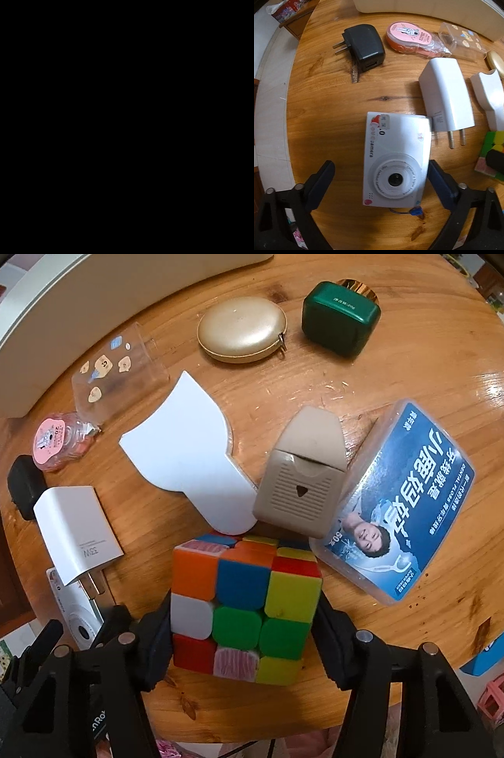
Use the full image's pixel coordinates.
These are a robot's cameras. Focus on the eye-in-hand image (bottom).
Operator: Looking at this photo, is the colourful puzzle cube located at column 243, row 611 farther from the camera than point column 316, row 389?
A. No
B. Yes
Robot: A.
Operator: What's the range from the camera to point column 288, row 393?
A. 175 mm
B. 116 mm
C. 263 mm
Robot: B.
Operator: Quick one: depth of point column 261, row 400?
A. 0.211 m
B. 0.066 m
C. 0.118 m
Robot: C.
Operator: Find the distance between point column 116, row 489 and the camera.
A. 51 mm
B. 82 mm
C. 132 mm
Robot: C.
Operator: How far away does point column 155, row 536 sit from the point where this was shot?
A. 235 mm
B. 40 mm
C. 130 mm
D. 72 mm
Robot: C.
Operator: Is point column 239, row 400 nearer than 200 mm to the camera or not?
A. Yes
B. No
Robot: A.
